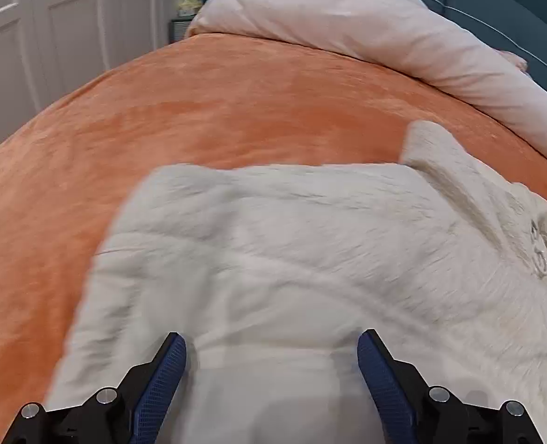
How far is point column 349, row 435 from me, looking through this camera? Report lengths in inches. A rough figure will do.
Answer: 3 inches.
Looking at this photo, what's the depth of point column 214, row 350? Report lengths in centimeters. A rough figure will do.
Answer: 11 centimeters.
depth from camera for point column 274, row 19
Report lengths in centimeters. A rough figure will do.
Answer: 62 centimeters.
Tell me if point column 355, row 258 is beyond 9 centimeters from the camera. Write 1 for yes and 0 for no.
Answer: 1
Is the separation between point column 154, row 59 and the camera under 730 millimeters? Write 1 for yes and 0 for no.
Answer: 1
